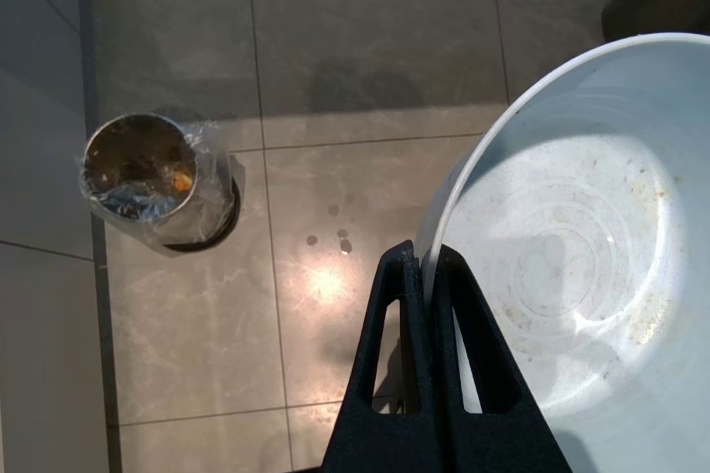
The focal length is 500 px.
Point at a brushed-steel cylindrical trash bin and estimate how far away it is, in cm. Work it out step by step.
Pixel: (158, 188)
Edges: (151, 244), (170, 120)
Size in pixels = √((170 − 151)² + (244 − 120)²) = 125 px
Actual size ≈ 22.8 cm
Distance from the camera = focal length × actual size / size in pixels = 500 × 22.8 / 125 = 91.2 cm
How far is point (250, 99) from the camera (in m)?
1.155
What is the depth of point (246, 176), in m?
1.150
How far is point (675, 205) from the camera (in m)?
0.144
